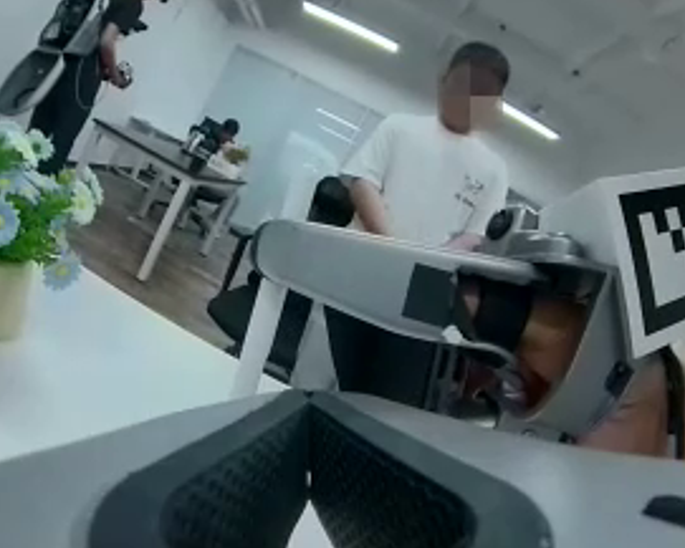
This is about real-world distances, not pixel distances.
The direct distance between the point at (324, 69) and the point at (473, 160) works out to 4.45 m.
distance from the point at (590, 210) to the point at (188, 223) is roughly 4.27 m
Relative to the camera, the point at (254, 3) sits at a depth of 3.92 m.
